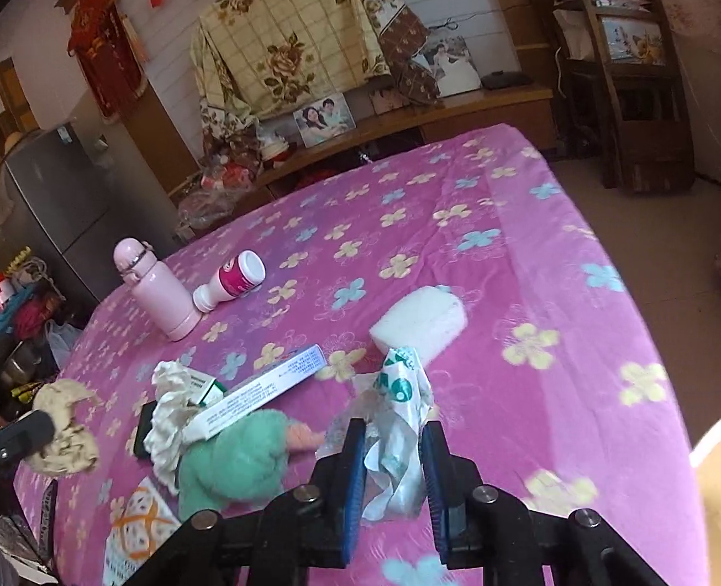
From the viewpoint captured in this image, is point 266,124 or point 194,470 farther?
point 266,124

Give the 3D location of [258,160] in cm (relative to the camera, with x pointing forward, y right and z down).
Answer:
(145.6, -48.1, -62.5)

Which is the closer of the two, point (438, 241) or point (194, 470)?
point (194, 470)

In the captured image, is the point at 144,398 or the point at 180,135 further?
the point at 180,135

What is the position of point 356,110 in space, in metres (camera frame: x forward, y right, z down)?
(1.459, -0.038, -0.877)

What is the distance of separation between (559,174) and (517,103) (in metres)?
0.38

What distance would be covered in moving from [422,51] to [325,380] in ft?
4.76

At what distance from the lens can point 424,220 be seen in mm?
393

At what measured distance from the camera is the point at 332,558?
0.185 feet

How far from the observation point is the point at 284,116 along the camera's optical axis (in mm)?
1461

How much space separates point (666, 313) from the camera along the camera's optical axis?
1.870 ft

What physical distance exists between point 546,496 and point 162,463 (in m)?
0.25

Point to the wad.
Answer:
(68, 424)

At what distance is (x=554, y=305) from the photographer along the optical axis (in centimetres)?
22.1

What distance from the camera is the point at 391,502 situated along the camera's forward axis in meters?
0.09

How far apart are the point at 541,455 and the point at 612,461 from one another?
4.2cm

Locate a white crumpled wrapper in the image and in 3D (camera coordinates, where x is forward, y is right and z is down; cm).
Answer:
(400, 430), at (9.3, 1.1, 4.0)

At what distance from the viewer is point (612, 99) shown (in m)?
0.77

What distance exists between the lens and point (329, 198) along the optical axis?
612mm
